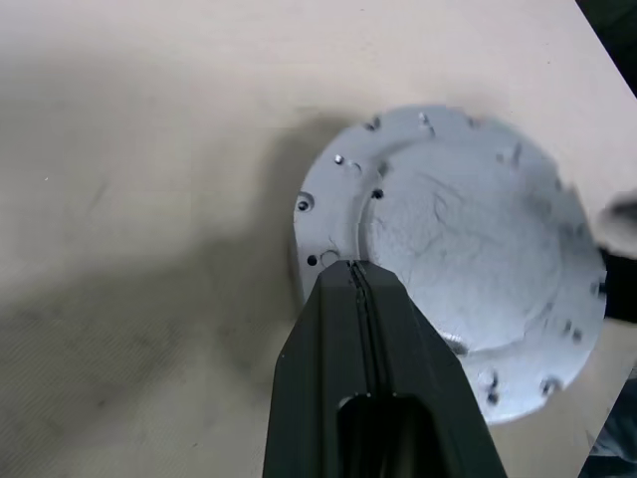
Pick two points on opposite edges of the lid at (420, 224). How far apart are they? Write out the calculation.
Physical size ≈ 10.0 cm
Opposite edges: (318, 157), (596, 339)
Apparent size = √((596 - 318)² + (339 - 157)²) = 332 px
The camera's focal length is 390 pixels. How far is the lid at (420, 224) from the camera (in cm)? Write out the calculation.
Distance from the camera = focal length × physical size / apparent size = 390 × 10.0 / 332 = 11.7 cm
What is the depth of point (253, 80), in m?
0.148
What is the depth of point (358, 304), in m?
0.073
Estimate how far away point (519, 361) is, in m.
0.107
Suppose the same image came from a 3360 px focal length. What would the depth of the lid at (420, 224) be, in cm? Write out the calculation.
Distance from the camera = focal length × physical size / apparent size = 3360 × 10.0 / 332 = 101.2 cm
